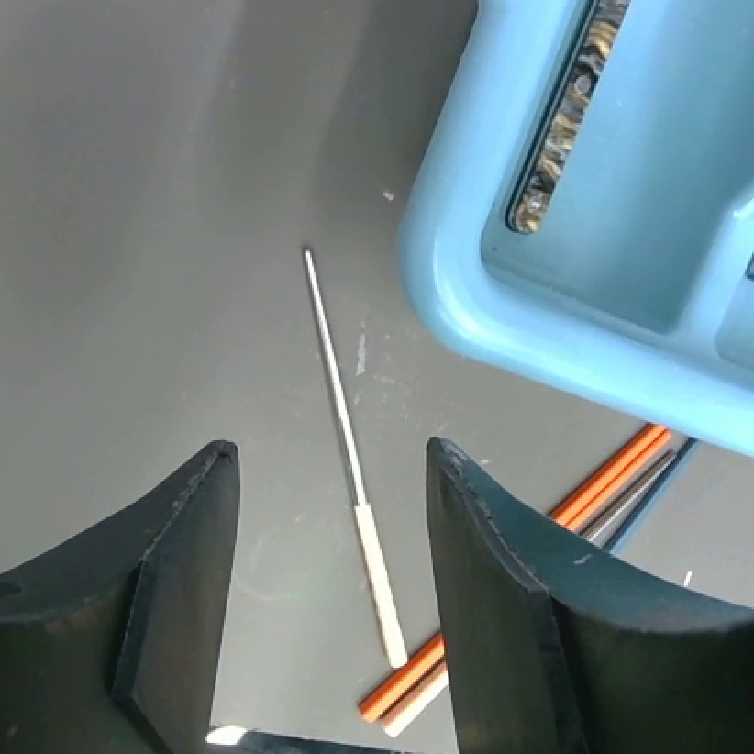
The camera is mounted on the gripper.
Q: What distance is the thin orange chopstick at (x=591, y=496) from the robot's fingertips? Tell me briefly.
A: I estimate 0.214 metres.
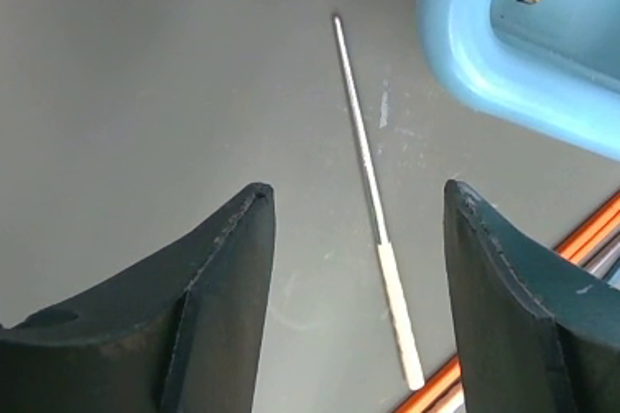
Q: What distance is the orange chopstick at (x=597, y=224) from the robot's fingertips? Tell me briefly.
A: I estimate 0.218 metres.
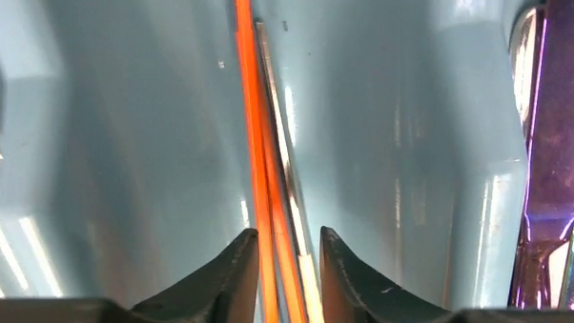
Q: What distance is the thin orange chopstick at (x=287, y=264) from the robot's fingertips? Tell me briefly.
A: I estimate 0.030 metres.
